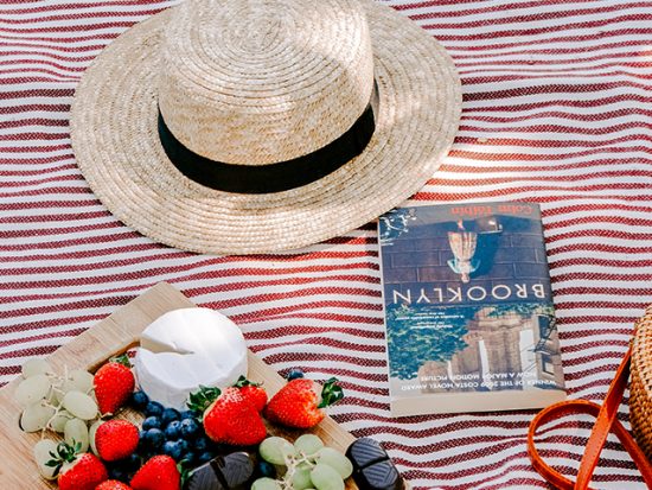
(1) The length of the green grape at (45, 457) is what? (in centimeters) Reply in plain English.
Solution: Based on the photo, the length of the green grape at (45, 457) is estimated at 2.8 centimeters.
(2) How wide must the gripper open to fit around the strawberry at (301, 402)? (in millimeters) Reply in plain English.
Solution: From the image, the width of the strawberry at (301, 402) is estimated at 36 millimeters.
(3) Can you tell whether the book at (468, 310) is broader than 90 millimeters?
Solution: yes
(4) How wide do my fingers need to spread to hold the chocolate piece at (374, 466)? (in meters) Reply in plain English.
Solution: For the chocolate piece at (374, 466), the width is 0.030 meters.
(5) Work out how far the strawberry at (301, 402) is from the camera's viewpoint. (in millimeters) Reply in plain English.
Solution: The strawberry at (301, 402) appears at a camera distance of 1155 millimeters.
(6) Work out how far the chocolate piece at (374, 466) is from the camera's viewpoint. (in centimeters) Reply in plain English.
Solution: The chocolate piece at (374, 466) lies at roughly 113.9 centimeters from the camera.
